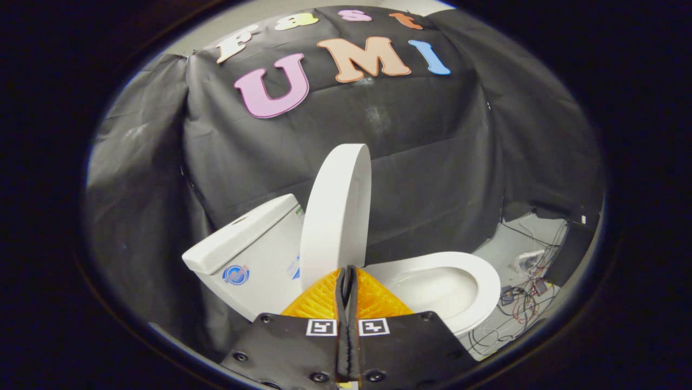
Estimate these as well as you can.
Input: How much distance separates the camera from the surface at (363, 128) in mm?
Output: 592
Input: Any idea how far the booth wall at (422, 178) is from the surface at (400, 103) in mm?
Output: 360
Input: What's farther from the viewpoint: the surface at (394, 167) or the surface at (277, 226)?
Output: surface at (394, 167)
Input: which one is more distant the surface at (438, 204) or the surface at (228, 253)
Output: surface at (438, 204)
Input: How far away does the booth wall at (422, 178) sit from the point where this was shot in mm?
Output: 671
